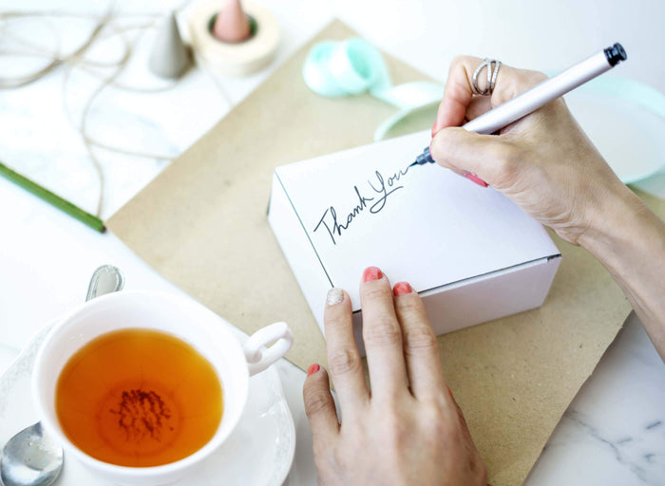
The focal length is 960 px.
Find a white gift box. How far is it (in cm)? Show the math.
Location: (408, 234)
Edges: (271, 195), (553, 274)
Size in the image = √((553 − 271)² + (274 − 195)²) = 293 px
Real size ≈ 15.5 cm
Depth = focal length × real size / size in the image = 960 × 15.5 / 293 = 50.8 cm
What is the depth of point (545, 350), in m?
0.528
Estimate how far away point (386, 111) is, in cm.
61.4
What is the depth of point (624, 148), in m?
0.612
